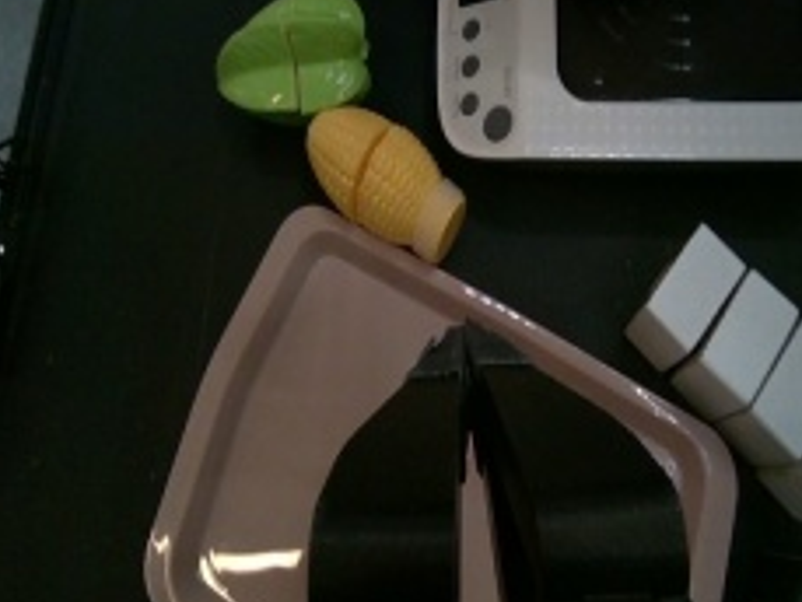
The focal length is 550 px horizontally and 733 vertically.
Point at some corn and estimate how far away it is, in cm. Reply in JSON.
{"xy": [376, 173], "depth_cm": 24.2}
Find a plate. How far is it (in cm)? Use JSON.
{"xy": [334, 320], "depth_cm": 25.8}
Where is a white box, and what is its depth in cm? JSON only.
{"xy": [698, 285], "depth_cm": 21.0}
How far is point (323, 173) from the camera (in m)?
0.252
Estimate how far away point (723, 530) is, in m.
0.216
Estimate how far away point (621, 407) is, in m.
0.232
